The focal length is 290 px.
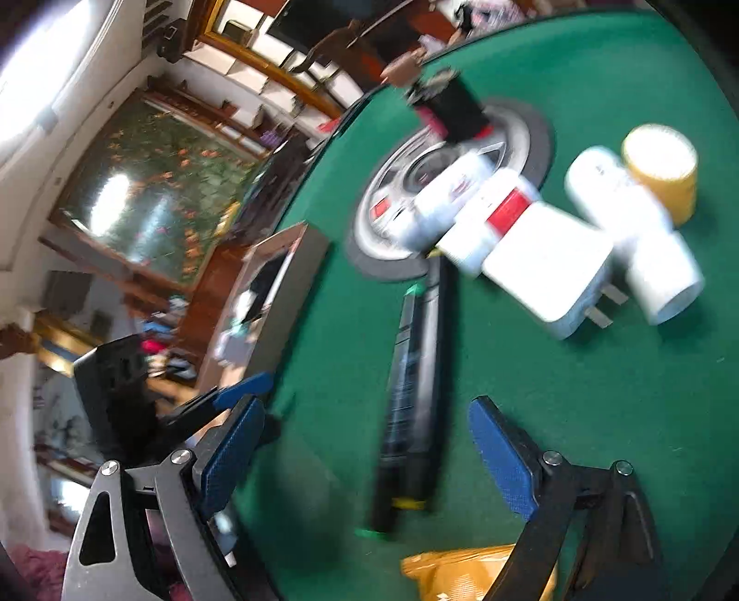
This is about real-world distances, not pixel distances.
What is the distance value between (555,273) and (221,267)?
322.0 centimetres

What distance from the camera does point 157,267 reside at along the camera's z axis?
244.5cm

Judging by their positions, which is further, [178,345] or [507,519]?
[178,345]

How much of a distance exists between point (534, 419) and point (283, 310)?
25.2cm

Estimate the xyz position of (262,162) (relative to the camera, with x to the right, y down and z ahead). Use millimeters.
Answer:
(-1252, -1924, 2940)

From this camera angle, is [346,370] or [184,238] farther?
[184,238]

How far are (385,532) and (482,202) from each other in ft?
0.61

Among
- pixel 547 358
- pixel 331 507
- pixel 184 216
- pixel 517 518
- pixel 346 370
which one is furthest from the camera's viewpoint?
pixel 184 216

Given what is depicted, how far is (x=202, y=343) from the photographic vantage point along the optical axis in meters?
2.68

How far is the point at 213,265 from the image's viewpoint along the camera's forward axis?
9.024 ft

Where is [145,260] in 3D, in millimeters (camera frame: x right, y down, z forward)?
(-2367, -640, 2346)

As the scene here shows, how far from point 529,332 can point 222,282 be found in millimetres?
3189

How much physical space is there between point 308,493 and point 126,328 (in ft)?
11.41

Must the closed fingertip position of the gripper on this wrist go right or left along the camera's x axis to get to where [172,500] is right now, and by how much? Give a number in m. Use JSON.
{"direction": "left", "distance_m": 0.050}

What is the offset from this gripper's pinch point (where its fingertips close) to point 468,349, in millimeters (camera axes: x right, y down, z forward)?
(53, -21, 14)

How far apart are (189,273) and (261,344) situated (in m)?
3.04

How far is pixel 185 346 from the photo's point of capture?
8.631 ft

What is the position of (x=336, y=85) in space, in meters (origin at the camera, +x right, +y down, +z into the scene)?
(-0.282, -2.289, 2.064)

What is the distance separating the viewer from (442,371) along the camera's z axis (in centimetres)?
14.5

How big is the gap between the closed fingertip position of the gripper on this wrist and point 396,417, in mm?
25

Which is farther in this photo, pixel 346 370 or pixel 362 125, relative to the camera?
pixel 362 125

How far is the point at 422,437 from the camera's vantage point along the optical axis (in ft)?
0.42

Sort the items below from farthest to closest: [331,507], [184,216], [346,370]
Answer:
[184,216]
[346,370]
[331,507]

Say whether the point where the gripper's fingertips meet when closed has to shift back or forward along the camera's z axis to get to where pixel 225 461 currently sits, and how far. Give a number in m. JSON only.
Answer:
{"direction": "back", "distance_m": 0.056}

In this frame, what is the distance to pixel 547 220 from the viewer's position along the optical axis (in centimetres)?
10.6

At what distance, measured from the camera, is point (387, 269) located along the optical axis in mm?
221

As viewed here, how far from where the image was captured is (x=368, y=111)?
0.49 meters
